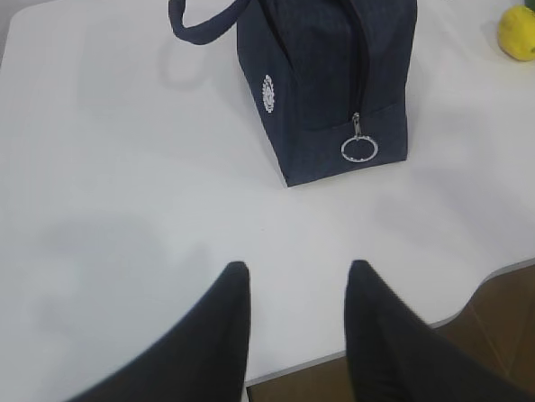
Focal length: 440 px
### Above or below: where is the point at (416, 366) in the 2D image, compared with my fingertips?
In the 2D image, the point at (416, 366) is below the fingertips.

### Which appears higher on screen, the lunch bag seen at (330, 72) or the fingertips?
In the picture, the lunch bag seen at (330, 72) appears higher than the fingertips.

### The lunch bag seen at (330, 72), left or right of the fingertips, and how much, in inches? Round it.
Probably 1 inch right.

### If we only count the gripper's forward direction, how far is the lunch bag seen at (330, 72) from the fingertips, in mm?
That'd be 225 millimetres.

